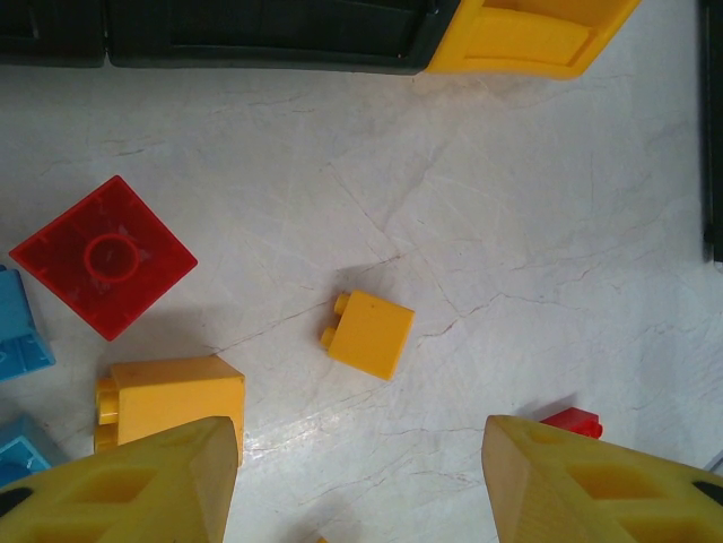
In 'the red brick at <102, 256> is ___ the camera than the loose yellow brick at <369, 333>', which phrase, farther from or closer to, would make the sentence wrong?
Farther from.
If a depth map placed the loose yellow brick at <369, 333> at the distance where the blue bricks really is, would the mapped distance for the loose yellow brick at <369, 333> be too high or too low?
Too low.
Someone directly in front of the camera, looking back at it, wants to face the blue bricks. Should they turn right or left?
Right.
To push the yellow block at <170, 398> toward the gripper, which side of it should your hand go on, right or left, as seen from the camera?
Left.
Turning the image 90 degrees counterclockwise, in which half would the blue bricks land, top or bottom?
Bottom.
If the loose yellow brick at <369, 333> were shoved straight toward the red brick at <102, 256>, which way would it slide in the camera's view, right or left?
Left.
